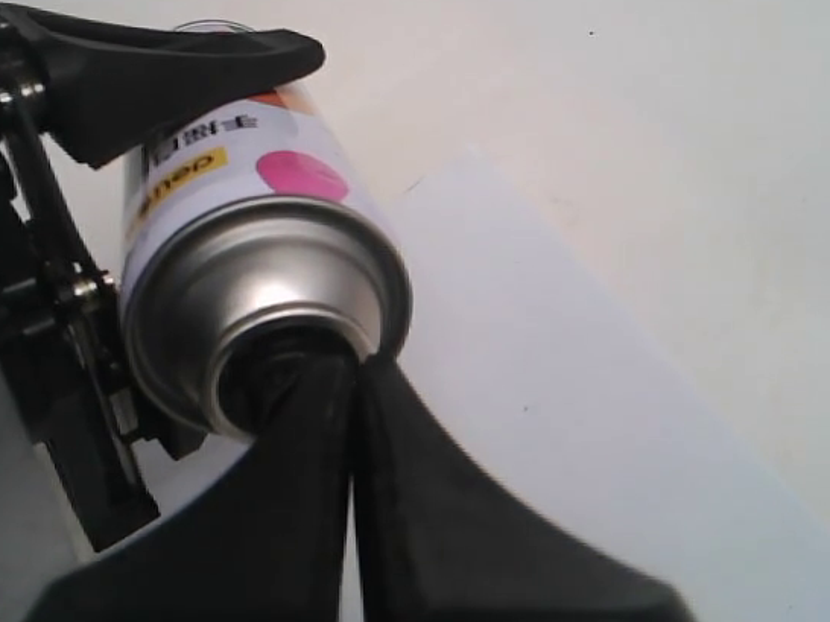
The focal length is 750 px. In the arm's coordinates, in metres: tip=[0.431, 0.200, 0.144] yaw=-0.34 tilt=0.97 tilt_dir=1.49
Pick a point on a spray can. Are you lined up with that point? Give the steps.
Spray can: at (260, 286)
Going straight down, the gripper lands at: (501, 586)
Offset right in the picture ≈ -0.016 m
Offset up in the picture ≈ 0.029 m
Picture right, in the arm's axes = (cos(yaw), sin(yaw)) = (cos(-0.34), sin(-0.34)) = (0.943, -0.333)
Picture up, in the arm's axes = (-sin(yaw), cos(yaw)) = (0.333, 0.943)
Move = offset right × picture right + offset up × picture up = -0.016 × (0.943, -0.333) + 0.029 × (0.333, 0.943) = (-0.005, 0.033) m
Goal = tip + move = (0.431, 0.200) + (-0.005, 0.033) = (0.426, 0.233) m
Length of the move = √((-0.005)² + 0.033²) = 0.033 m
Lined up (within 0.02 m)? 0.033 ≥ 0.02, so no
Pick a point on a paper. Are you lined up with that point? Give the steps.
Paper: at (541, 406)
Going straight down, the gripper lands at: (501, 586)
Offset right in the picture ≈ 0.020 m
Offset up in the picture ≈ 0.059 m
Picture right, in the arm's axes = (cos(yaw), sin(yaw)) = (cos(-0.34), sin(-0.34)) = (0.943, -0.333)
Picture up, in the arm's axes = (-sin(yaw), cos(yaw)) = (0.333, 0.943)
Move = offset right × picture right + offset up × picture up = 0.020 × (0.943, -0.333) + 0.059 × (0.333, 0.943) = (0.039, 0.049) m
Goal = tip + move = (0.431, 0.200) + (0.039, 0.049) = (0.470, 0.249) m
Length of the move = √(0.039² + 0.049²) = 0.063 m
Lined up (within 0.02 m)? 0.063 ≥ 0.02, so no
